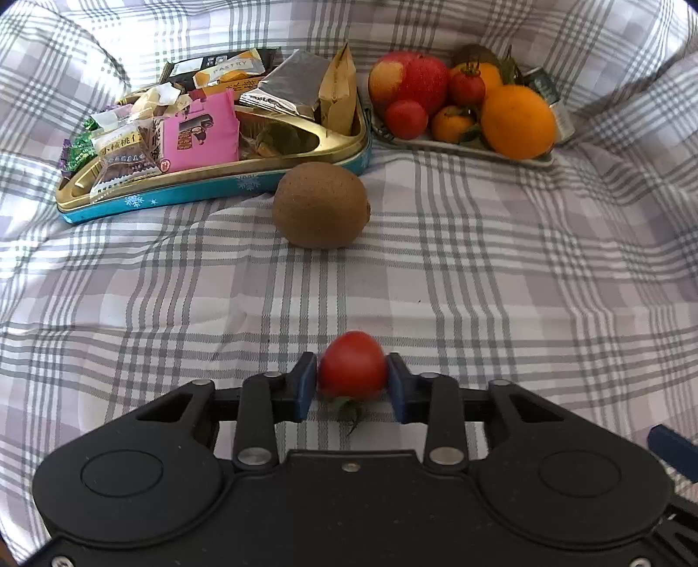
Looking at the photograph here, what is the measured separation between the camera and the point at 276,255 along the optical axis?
0.20 m

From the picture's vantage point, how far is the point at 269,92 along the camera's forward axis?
0.22m

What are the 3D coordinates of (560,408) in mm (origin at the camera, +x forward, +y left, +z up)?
(73, -58, -34)

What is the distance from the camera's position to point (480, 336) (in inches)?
7.00

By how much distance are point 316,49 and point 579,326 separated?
1.246 feet

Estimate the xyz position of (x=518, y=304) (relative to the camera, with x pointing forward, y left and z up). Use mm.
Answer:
(189, -106, -12)

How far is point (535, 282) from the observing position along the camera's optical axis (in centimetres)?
19.8

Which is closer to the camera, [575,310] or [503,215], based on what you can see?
[575,310]

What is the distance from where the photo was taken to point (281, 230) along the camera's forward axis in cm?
19.2

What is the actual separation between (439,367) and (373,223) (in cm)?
10.4

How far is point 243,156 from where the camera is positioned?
8.46 inches

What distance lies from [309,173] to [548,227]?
185mm

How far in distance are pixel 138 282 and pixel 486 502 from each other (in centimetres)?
22.4

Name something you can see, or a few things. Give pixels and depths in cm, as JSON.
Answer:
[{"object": "big orange", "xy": [518, 121], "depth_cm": 21.4}, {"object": "tin", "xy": [209, 192], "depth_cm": 21.5}, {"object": "tomato", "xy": [352, 364], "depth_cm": 13.3}, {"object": "grey-and-white plaid sheet", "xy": [480, 271], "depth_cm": 20.1}, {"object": "kiwi", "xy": [321, 204], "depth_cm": 17.9}]

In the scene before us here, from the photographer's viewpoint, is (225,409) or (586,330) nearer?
(225,409)

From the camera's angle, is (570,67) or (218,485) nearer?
(218,485)

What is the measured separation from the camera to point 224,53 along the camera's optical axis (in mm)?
285

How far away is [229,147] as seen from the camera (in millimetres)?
212
